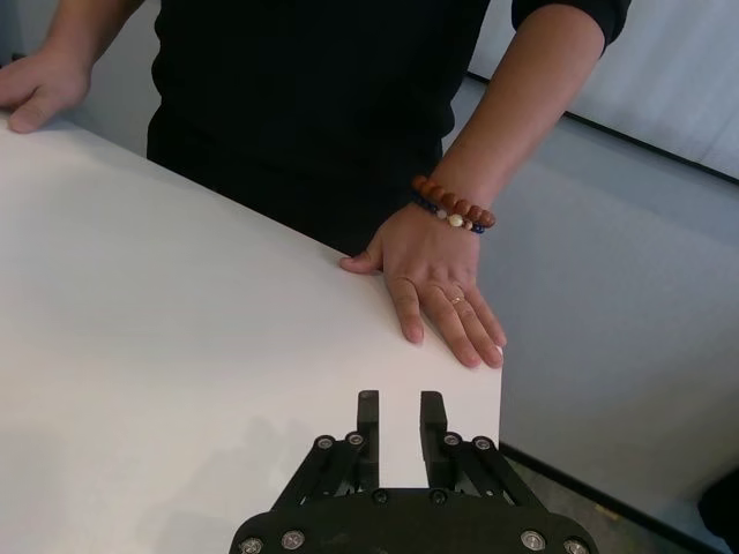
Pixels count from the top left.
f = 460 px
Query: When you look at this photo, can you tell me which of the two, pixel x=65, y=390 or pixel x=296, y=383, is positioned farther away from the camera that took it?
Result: Pixel x=296, y=383
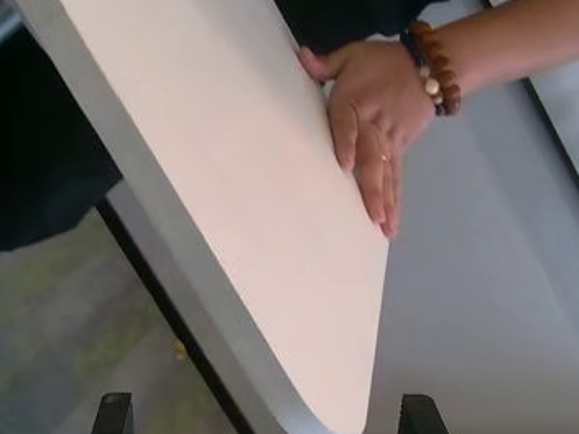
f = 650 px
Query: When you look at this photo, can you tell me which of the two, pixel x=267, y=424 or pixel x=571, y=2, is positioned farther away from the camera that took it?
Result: Pixel x=267, y=424
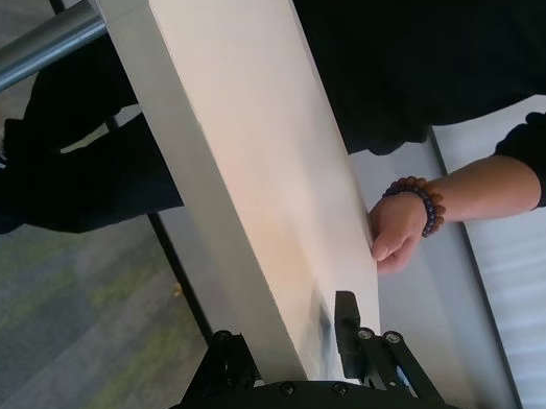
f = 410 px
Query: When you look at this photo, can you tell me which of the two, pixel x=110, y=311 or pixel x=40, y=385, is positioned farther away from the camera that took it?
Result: Pixel x=110, y=311
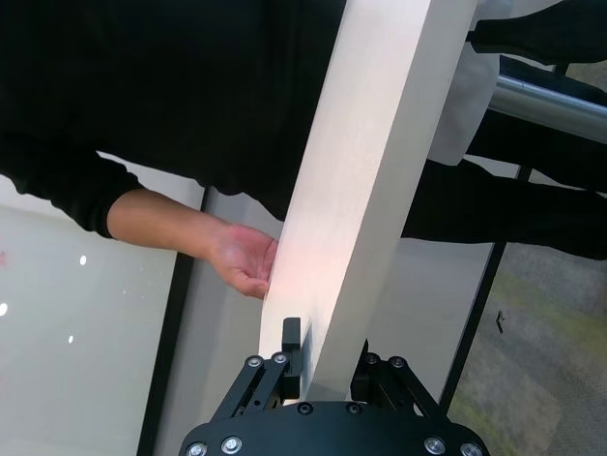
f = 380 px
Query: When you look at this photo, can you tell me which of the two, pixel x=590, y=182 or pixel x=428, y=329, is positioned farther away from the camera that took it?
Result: Pixel x=428, y=329
